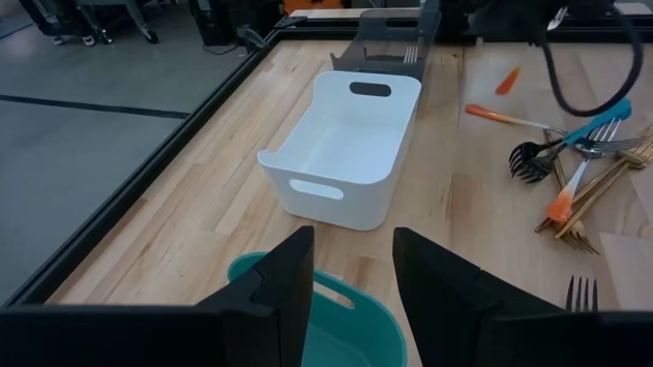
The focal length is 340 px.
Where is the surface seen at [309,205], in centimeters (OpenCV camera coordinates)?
(-1.8, 2.3, 35.7)

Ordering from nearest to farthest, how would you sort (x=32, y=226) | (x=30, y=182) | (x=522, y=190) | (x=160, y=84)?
1. (x=522, y=190)
2. (x=32, y=226)
3. (x=30, y=182)
4. (x=160, y=84)

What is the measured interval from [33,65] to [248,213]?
4.345 m

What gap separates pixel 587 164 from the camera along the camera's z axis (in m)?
0.383

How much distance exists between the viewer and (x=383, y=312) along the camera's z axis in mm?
216

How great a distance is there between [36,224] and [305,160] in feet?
6.511

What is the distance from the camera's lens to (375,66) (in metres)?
0.478

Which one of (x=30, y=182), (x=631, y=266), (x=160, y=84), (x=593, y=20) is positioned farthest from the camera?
(x=160, y=84)

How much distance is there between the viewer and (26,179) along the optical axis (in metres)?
2.025

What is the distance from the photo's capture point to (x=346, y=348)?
27.4cm

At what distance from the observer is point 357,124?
0.486 metres

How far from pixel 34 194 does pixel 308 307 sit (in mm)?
2469

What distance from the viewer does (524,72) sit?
21.46 inches

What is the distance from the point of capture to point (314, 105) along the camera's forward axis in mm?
451

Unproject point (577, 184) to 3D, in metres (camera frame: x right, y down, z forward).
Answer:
(0.280, 0.001, 0.368)

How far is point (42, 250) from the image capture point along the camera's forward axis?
1601 mm

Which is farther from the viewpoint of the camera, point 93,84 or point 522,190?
point 93,84

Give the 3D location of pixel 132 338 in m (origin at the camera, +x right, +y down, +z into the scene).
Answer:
(-0.020, 0.016, 0.034)

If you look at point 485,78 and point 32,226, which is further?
point 32,226

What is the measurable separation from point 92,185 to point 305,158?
1.961 meters

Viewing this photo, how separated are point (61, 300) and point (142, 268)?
3.27 inches

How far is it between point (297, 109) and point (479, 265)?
36.3 cm
